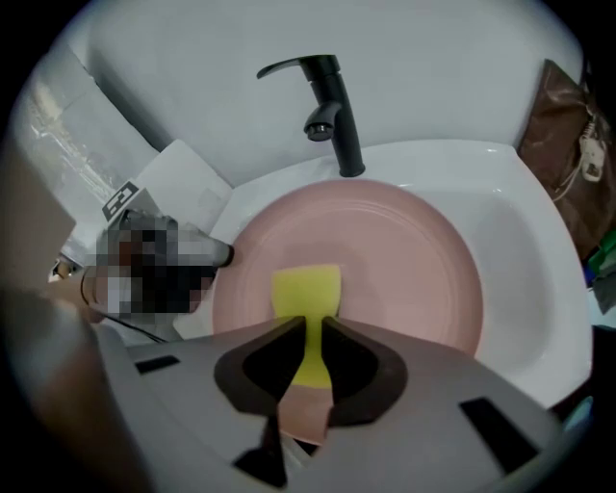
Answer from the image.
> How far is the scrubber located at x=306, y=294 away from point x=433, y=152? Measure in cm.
30.2
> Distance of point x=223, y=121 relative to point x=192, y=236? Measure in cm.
34.1
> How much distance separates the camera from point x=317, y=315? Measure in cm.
11.4
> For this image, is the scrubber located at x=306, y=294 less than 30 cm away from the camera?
yep
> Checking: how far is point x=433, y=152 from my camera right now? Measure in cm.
18.2
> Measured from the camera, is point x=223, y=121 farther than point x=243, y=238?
yep
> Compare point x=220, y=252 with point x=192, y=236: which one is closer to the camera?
point x=192, y=236
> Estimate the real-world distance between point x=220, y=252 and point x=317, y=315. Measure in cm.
10.5
